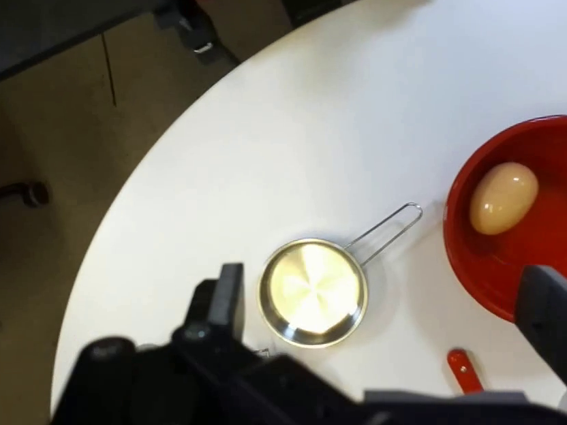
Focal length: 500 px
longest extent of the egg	6.6 cm
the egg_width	4.7 cm
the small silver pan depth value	47.6 cm
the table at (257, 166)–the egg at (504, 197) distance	22.1 cm
